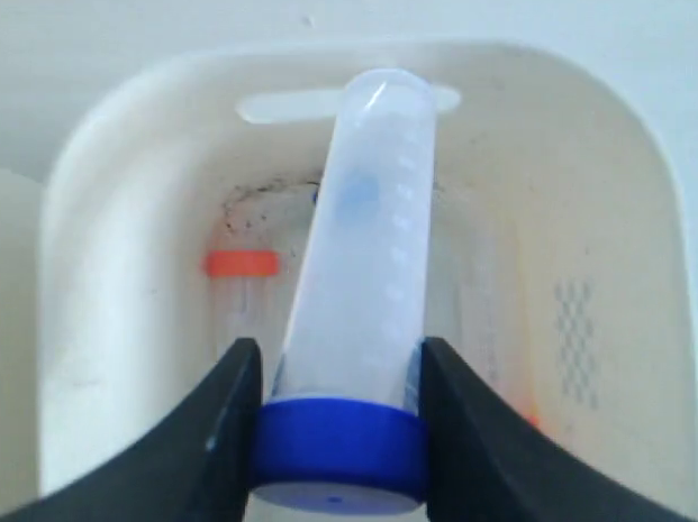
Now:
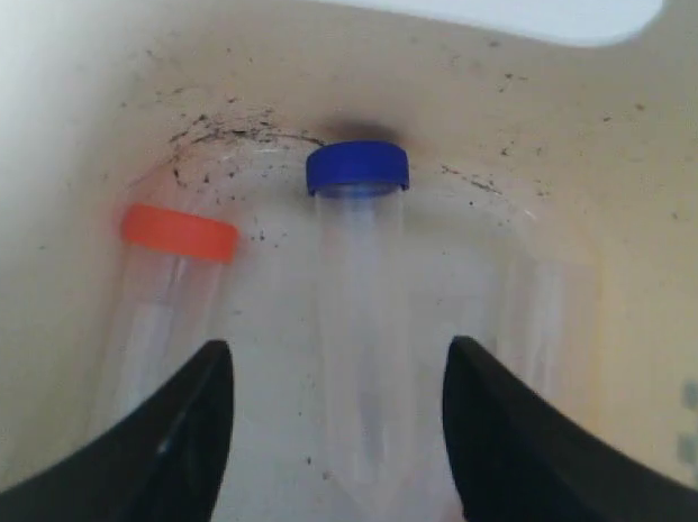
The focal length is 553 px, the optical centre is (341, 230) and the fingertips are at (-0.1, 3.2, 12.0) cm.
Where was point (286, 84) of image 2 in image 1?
[283, 159]
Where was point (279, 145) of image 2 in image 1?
[290, 191]
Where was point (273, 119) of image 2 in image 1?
[281, 176]
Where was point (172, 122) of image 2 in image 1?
[219, 197]
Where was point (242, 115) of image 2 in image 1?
[261, 179]
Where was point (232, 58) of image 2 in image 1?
[242, 158]
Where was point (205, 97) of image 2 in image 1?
[236, 177]
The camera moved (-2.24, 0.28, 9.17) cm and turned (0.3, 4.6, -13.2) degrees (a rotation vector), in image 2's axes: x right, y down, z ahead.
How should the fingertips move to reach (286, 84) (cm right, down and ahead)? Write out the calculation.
Same point in image 1: (283, 159)
Lens distortion: small
With the camera's turn undone = (283, 159) rotated by (-0.3, -4.6, 13.2) degrees = (256, 145)
Shift in y = 145 − 84 = 61 px
Pixels from centre = 145 − 230 = -85 px
Depth = (focal length × move down − pixels from centre × move ahead) ÷ shift = (553 × 0.28 − (-85) × 9.17) ÷ 61 = (154.84 − (-779.45)) ÷ 61 = 934.29 ÷ 61 = 15.3 cm
Right of the camera = (x − centre x) × depth ÷ focal length = (286 − 341) × 15.3 ÷ 553 = -1.5 cm
Down from the camera = (y − centre y) × depth ÷ focal length = (84 − 230) × 15.3 ÷ 553 = -4.0 cm
From the fingertips = (right, down, depth) − fingertips = (-1.5, -4.0, 15.3) − (-0.1, 3.2, 12.0) = (-1.4, -7.2, 3.3) cm
Between the fingers? no
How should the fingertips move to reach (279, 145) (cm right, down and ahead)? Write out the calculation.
Same point in image 1: (290, 191)
Lens distortion: small
With the camera's turn undone = (290, 191) rotated by (-0.3, -4.6, 13.2) degrees = (255, 178)
Shift in y = 178 − 145 = 33 px
Pixels from centre = 178 − 230 = -52 px
Depth = (focal length × move down − pixels from centre × move ahead) ÷ shift = (553 × 0.28 − (-52) × 9.17) ÷ 33 = (154.84 − (-476.84)) ÷ 33 = 631.68 ÷ 33 = 19.1 cm
Right of the camera = (x − centre x) × depth ÷ focal length = (279 − 341) × 19.1 ÷ 553 = -2.1 cm
Down from the camera = (y − centre y) × depth ÷ focal length = (145 − 230) × 19.1 ÷ 553 = -2.9 cm
From the fingertips = (right, down, depth) − fingertips = (-2.1, -2.9, 19.1) − (-0.1, 3.2, 12.0) = (-2.0, -6.1, 7.1) cm
Between the fingers? no
